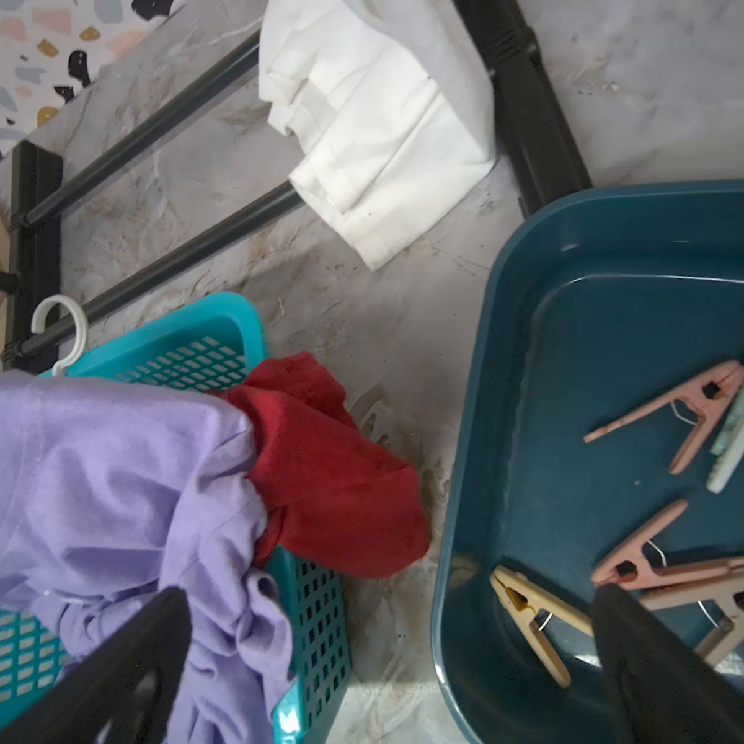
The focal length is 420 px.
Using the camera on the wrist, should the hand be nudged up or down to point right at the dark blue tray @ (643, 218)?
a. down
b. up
b
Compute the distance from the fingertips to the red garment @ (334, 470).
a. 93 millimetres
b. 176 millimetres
a
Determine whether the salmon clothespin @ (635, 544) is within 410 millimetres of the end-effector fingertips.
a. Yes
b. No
a
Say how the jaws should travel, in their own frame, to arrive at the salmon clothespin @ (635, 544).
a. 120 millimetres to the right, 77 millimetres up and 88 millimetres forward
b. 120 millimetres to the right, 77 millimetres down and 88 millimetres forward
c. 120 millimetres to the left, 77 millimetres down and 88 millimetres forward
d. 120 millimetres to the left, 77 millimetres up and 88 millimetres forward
b
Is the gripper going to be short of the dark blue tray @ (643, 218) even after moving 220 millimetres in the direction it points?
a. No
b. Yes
a
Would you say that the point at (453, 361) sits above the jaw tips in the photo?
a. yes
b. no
a
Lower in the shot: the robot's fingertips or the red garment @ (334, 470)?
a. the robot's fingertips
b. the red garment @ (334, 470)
a
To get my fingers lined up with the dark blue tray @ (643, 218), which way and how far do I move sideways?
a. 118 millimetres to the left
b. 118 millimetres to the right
b
